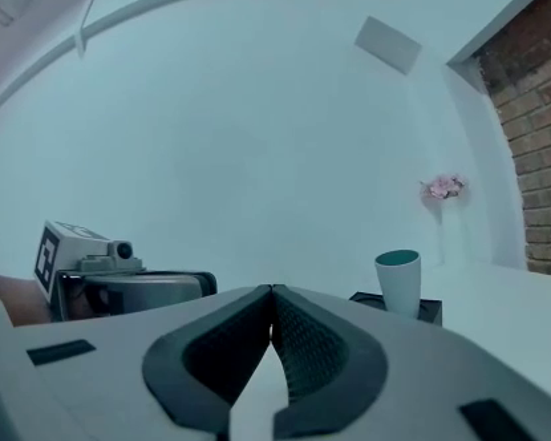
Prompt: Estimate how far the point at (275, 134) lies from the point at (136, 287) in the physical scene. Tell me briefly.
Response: Just about 53 cm.

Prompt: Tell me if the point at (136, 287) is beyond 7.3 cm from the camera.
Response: Yes

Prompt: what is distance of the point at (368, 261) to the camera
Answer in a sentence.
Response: The depth is 58 cm.

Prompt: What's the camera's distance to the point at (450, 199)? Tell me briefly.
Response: Depth: 48 cm.

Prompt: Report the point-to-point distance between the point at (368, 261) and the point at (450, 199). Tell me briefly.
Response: Close to 30 cm.

